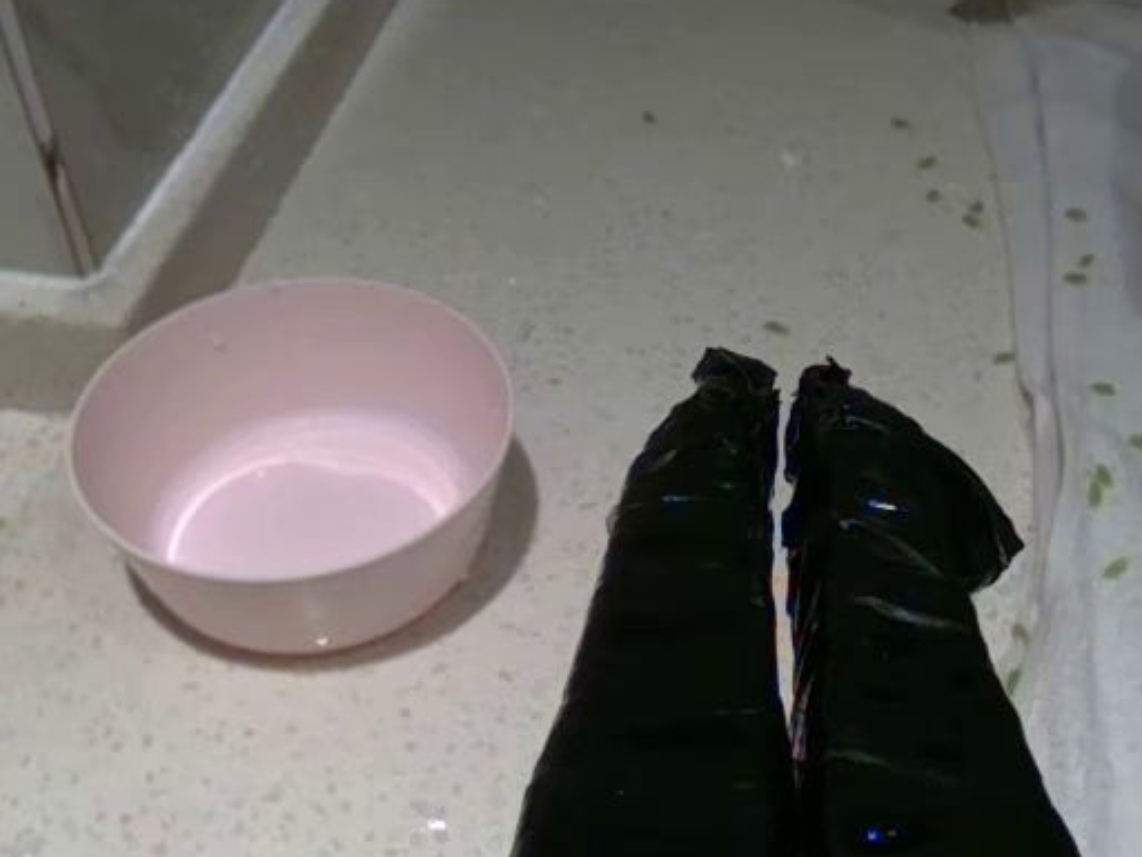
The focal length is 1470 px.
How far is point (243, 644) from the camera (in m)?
0.381
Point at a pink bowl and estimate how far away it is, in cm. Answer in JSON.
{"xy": [292, 428], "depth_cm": 44.1}
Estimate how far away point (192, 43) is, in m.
0.480
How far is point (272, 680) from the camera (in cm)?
38.5
